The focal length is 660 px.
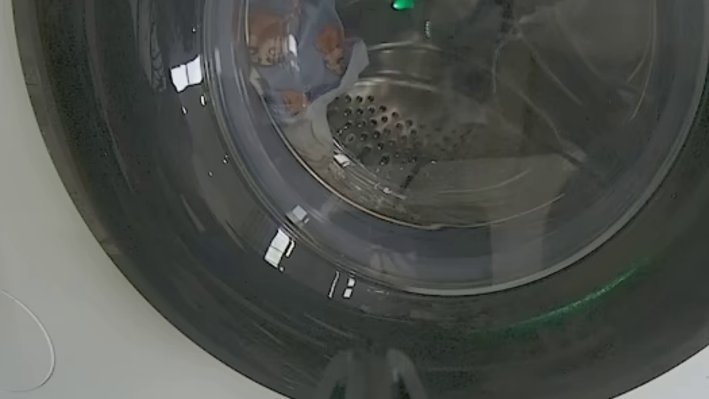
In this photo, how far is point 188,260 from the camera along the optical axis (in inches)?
16.47

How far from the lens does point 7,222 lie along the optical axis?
0.482 meters

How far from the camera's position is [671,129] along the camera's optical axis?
0.388 m

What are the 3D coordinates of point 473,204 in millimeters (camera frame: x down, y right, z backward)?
(5, 83, -459)

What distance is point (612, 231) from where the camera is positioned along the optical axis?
1.326ft

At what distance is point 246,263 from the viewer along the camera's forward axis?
42.7 cm

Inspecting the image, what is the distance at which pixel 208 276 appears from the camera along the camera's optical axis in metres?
0.422

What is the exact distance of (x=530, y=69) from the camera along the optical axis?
1.431 ft

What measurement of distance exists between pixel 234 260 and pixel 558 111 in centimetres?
23.1

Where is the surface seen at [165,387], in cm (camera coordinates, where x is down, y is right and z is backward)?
(15.1, -15.1, -52.4)

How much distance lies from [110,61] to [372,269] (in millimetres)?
208

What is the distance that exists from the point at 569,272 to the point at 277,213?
19.4 centimetres

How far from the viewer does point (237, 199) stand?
431mm

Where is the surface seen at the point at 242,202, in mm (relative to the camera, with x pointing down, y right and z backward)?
(3, -73, -433)

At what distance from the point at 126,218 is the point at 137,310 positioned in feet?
0.377

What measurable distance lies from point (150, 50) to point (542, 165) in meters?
0.254

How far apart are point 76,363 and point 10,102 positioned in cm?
21.4

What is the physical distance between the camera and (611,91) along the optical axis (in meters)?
0.411
